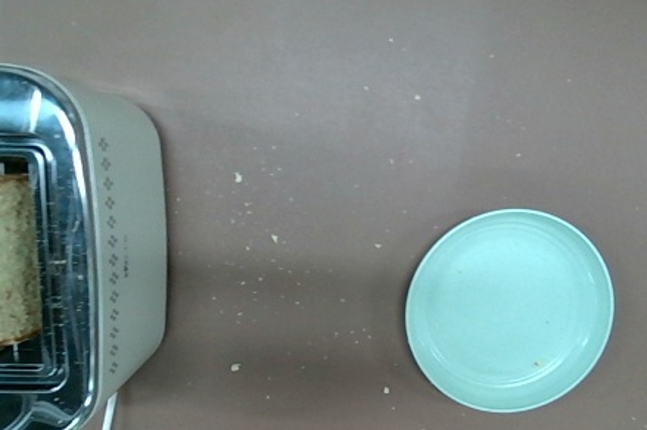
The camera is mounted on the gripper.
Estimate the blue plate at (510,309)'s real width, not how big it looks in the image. 200 mm
